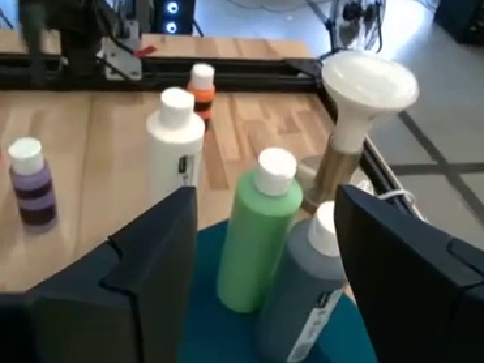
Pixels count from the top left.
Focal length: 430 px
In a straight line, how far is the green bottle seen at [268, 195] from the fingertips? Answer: Close to 7.7 inches.
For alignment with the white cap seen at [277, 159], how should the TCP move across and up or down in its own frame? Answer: To line the gripper up with the white cap seen at [277, 159] in its own frame, it should move 0.7 inches to the right and 2.6 inches down.
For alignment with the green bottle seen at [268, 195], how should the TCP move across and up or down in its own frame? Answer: It's 0.5 inches to the right and 3.6 inches down.
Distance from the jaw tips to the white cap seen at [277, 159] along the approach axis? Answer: About 7.0 inches along the axis.
